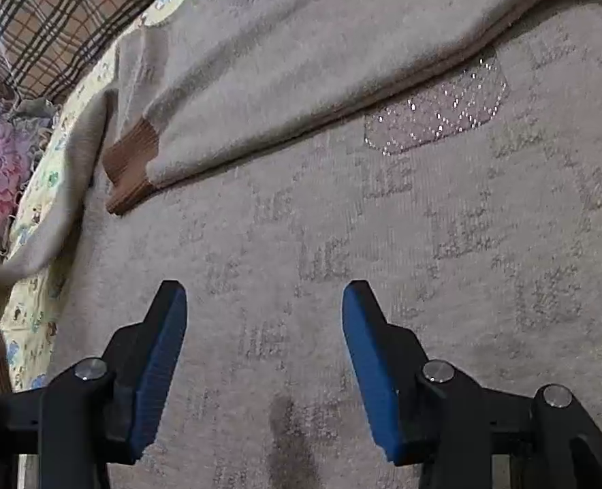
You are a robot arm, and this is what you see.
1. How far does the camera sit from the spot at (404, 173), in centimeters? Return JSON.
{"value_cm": 19.0}
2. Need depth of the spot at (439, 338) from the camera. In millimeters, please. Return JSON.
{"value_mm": 151}
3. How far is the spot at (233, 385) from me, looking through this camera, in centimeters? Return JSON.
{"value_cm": 20.0}
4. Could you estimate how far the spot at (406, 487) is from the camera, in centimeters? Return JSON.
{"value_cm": 13.2}
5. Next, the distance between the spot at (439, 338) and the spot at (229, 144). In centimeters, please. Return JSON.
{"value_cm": 17.6}
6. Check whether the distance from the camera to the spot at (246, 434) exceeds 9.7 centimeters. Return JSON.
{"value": true}
